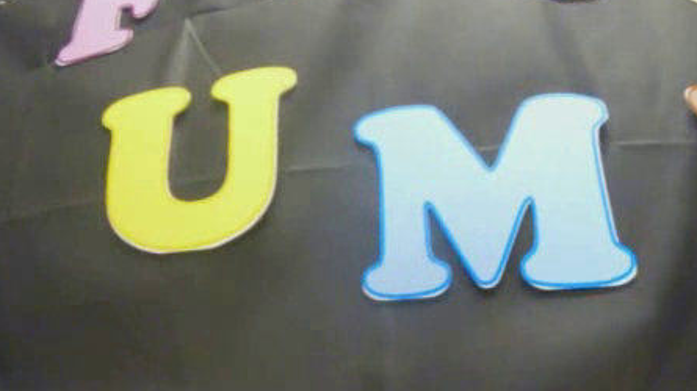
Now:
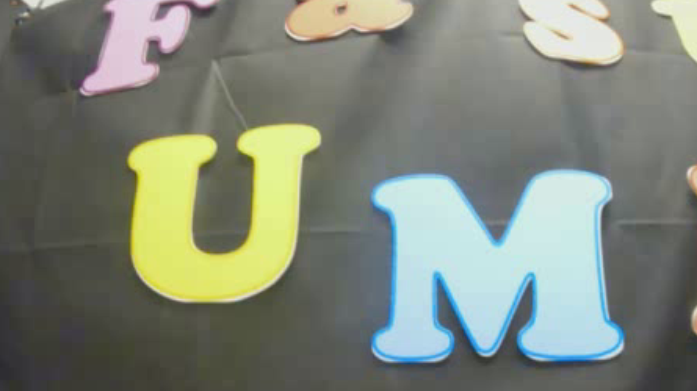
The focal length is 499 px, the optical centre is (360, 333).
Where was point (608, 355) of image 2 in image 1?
[621, 281]
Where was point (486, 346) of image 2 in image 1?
[486, 277]
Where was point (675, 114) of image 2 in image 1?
[666, 40]
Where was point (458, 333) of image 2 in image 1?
[455, 265]
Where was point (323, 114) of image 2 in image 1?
[299, 58]
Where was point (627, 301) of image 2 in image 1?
[635, 223]
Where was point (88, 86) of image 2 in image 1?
[63, 57]
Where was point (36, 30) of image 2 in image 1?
[13, 14]
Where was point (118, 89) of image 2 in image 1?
[92, 57]
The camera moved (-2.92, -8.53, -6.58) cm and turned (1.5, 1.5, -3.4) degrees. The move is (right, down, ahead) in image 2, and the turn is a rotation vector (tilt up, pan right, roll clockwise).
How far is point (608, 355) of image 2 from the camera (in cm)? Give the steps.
Same point in image 1: (621, 281)
Lens distortion: too large to triangulate
Depth ≈ 78.0 cm
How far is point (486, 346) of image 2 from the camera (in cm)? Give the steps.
Same point in image 1: (486, 277)
Lens distortion: too large to triangulate
Depth ≈ 79.4 cm
